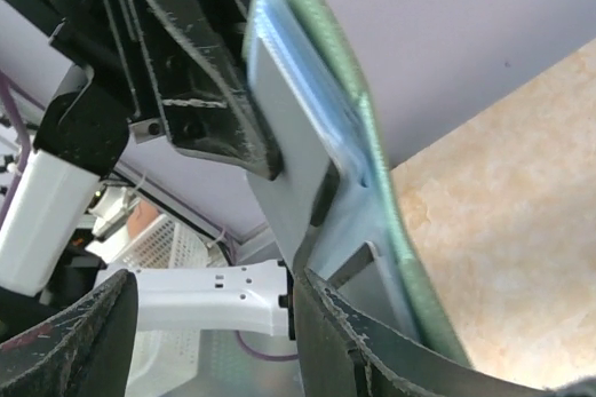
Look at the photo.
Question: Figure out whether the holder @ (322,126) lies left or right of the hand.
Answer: right

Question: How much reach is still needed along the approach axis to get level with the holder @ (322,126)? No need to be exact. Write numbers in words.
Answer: twenty millimetres

